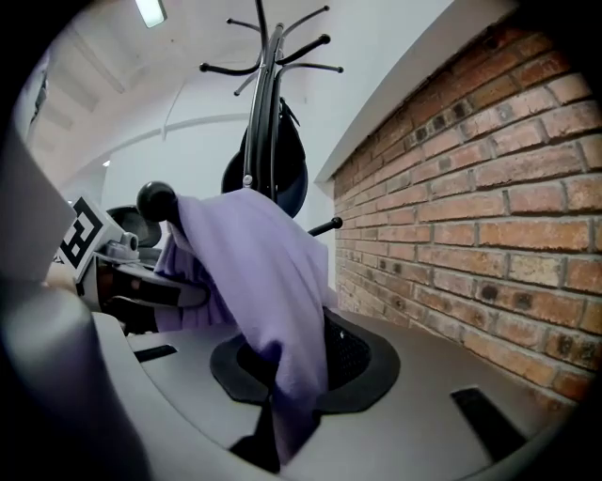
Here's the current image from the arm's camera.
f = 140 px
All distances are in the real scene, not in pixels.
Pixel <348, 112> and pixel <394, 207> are 381 mm apart.
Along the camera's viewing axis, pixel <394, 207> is 436 mm out.
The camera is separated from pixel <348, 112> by 399 mm.
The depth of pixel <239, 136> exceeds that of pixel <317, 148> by 225 mm.
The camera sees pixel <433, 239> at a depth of 296 mm.
